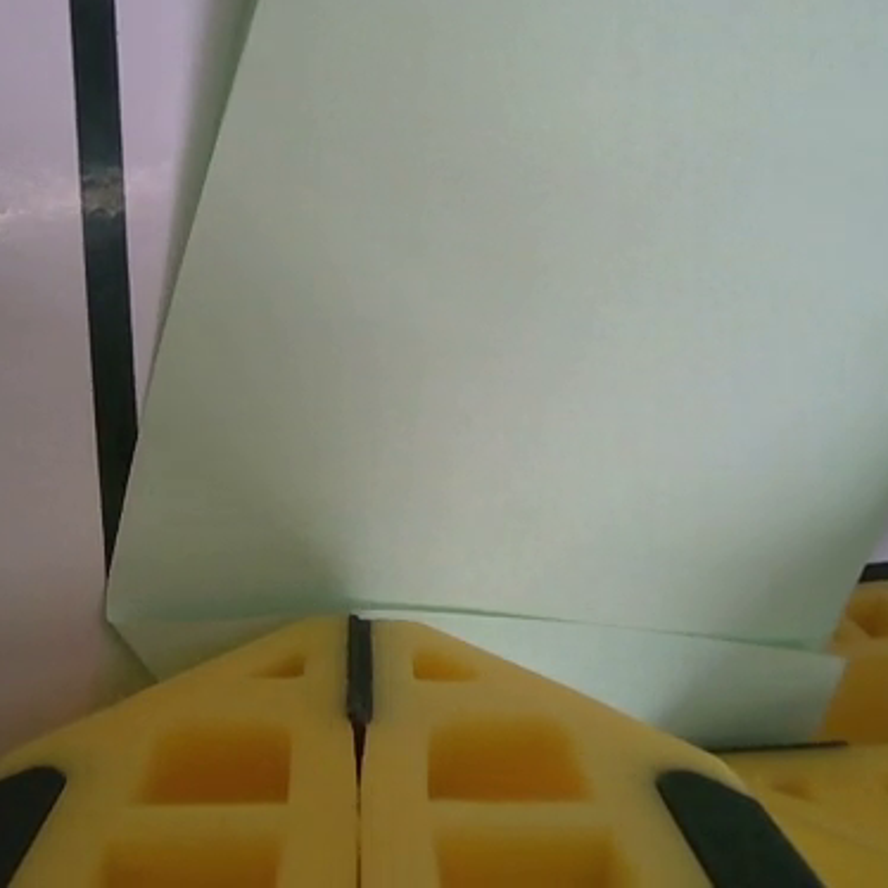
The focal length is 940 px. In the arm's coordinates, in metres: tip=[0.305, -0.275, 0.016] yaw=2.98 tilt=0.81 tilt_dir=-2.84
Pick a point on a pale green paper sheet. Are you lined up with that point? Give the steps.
Pale green paper sheet: pixel (411, 414)
Going straight down, the gripper lands at: (312, 640)
Offset right in the image: about 0.007 m
Offset up in the image: about 0.024 m
Image right, in the arm's axes = (cos(yaw), sin(yaw)) = (cos(2.98), sin(2.98)) = (-0.987, 0.161)
Image up, in the arm's axes = (-sin(yaw), cos(yaw)) = (-0.161, -0.987)
Move = offset right * image right + offset up * image up = 0.007 * (-0.987, 0.161) + 0.024 * (-0.161, -0.987) = (-0.011, -0.023) m
Target = tip + move = (0.305, -0.275) + (-0.011, -0.023) = (0.294, -0.298) m
Length of the move = sqrt((-0.011)^2 + (-0.023)^2) = 0.025 m
Lined up (within 0.02 m)? 0.025 >= 0.02, so no
